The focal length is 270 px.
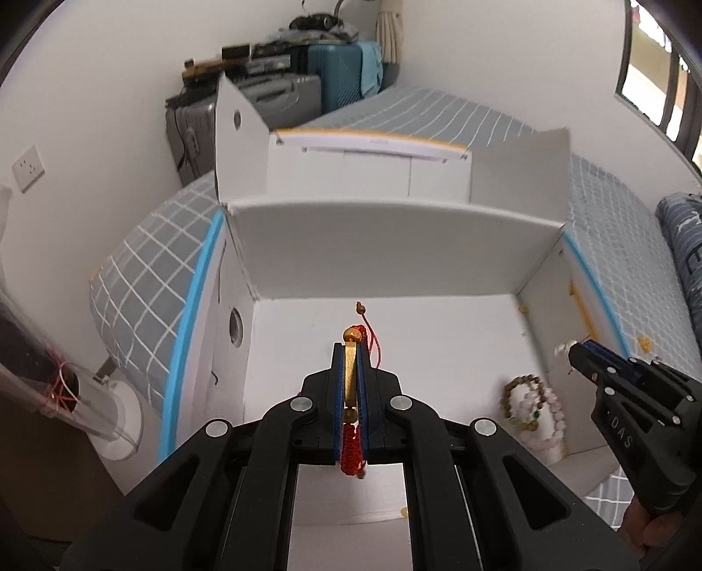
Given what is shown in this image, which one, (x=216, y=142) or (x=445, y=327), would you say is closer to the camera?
(x=216, y=142)

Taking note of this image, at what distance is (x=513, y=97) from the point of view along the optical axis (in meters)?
0.75

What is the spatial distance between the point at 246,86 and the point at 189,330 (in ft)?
2.37

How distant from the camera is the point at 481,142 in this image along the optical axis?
0.69m

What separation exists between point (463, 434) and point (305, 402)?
4.9 centimetres

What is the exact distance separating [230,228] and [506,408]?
29.6cm

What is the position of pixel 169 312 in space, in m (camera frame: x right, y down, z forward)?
(-0.202, 0.026, 0.255)

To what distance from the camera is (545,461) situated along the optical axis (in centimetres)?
17.5

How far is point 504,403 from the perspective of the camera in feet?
0.71

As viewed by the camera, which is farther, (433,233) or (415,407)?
(433,233)

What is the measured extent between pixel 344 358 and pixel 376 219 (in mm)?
130

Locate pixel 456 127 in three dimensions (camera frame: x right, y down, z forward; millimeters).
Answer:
(355, -530, 724)

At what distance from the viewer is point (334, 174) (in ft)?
1.28

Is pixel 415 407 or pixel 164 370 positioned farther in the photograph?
pixel 164 370

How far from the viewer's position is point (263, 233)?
0.21m

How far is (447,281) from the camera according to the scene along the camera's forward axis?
274 millimetres

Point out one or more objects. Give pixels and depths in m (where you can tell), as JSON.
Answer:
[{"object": "open white box", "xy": [386, 246], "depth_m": 0.230}, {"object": "gold bar", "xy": [350, 374]}, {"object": "white stand", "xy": [123, 417]}]

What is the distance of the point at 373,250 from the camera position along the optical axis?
23.2 cm
